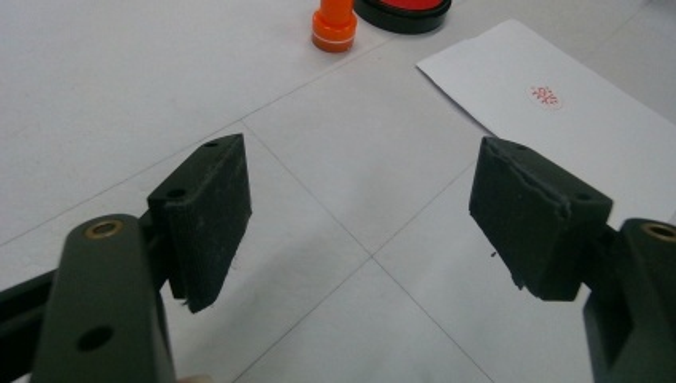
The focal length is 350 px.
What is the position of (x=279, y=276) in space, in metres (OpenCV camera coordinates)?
(-0.022, 0.032, 0.131)

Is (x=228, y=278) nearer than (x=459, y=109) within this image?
Yes

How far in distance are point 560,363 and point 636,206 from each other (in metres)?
0.100

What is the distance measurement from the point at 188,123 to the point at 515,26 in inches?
9.04

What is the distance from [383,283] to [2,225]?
14.4cm

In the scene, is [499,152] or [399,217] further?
[399,217]

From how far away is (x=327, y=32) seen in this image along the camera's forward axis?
19.5 cm

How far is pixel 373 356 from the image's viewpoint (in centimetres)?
12.1

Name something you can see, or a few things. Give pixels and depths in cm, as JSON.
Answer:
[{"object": "orange stamp", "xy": [334, 24], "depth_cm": 19.3}]

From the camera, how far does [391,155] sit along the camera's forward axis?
169 millimetres

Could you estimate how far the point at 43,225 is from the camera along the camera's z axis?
0.424 ft

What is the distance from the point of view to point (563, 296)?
82 mm

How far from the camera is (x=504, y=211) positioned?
9.5cm

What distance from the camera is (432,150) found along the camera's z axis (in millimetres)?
174

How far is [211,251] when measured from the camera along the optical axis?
83 mm

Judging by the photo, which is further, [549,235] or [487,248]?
[487,248]

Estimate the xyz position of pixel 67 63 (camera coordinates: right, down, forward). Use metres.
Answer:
(-0.137, -0.065, 0.174)

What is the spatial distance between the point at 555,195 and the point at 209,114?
0.148 m
